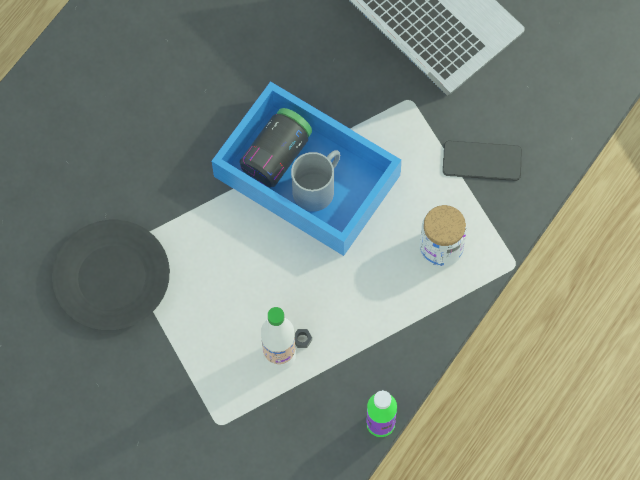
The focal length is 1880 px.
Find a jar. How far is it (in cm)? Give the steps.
Pixel: (443, 236)
Opposite edges: (421, 232), (465, 239)
Size in the image = √((465 − 421)² + (239 − 232)²) = 45 px
True size ≈ 8.2 cm
Distance = focal length × true size ÷ size in the image = 1880 × 8.2 ÷ 45 = 342.6 cm
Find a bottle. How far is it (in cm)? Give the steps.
Pixel: (381, 414)
Opposite edges: (367, 414), (395, 414)
Size in the image = 395 − 367 = 28 px
True size ≈ 5.0 cm
Distance = focal length × true size ÷ size in the image = 1880 × 5.0 ÷ 28 = 335.7 cm
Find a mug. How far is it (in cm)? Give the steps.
Pixel: (314, 180)
Opposite edges: (307, 210), (317, 153)
Size in the image = √((317 − 307)² + (210 − 153)²) = 58 px
True size ≈ 11.3 cm
Distance = focal length × true size ÷ size in the image = 1880 × 11.3 ÷ 58 = 366.3 cm
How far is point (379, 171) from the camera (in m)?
3.63
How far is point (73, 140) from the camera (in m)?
3.66
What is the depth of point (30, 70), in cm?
371.6
